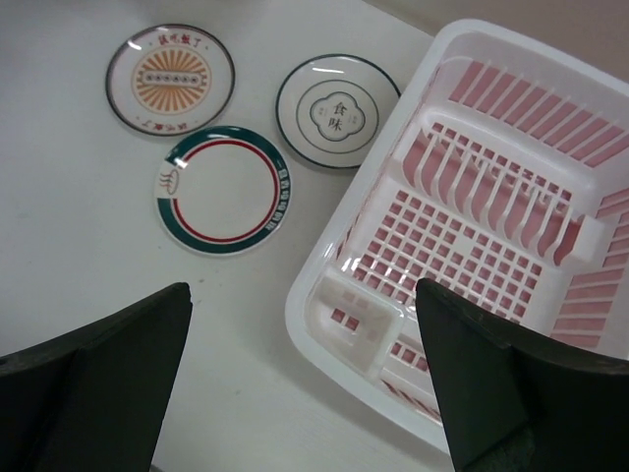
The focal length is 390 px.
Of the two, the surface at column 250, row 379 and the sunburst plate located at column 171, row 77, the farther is the sunburst plate located at column 171, row 77.
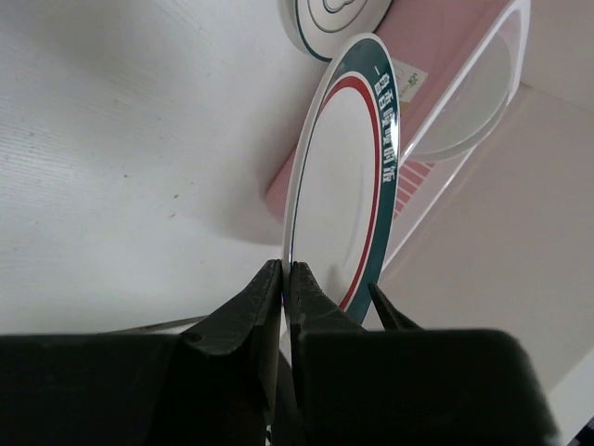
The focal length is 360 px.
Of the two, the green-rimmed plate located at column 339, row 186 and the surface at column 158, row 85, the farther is the surface at column 158, row 85.
